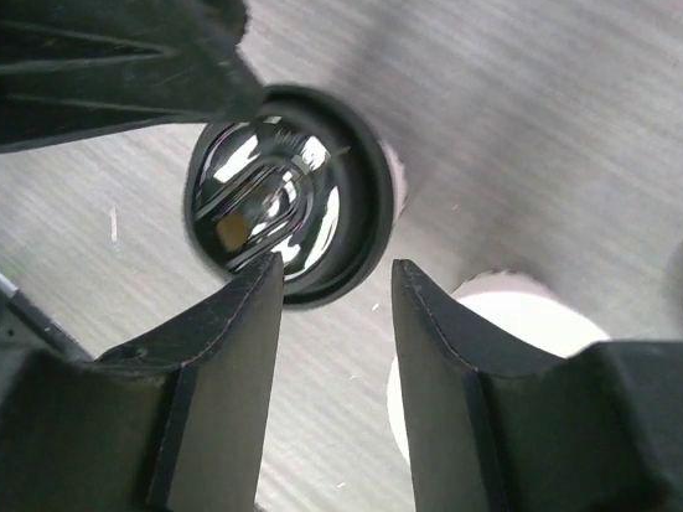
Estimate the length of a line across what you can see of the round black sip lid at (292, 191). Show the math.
Actual size ≈ 8.1 cm
Edges: (199, 141), (386, 243)
Apparent size = sqrt((386 - 199)^2 + (243 - 141)^2) = 213 px
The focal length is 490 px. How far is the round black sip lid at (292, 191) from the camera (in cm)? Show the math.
Depth = focal length * actual size / apparent size = 490 * 8.1 / 213 = 18.6 cm
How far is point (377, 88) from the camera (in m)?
0.287
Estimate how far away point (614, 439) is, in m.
0.034
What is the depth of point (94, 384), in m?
0.043
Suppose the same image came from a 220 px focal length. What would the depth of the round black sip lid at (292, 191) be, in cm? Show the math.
Depth = focal length * actual size / apparent size = 220 * 8.1 / 213 = 8.4 cm
